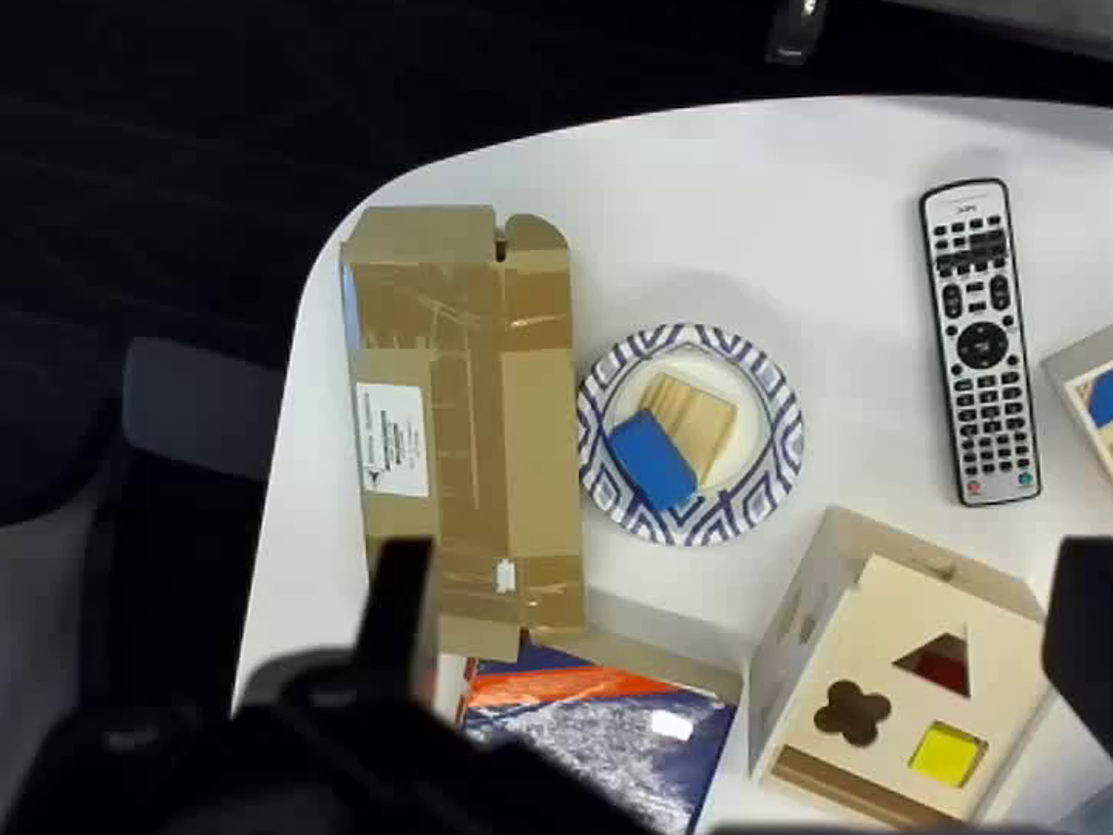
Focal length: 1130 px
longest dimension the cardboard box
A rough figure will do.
around 300 mm

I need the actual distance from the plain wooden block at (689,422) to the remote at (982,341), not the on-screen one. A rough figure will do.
around 188 mm

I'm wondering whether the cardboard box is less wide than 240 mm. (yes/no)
yes

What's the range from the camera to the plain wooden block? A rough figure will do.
around 754 mm

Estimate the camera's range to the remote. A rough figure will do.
around 700 mm

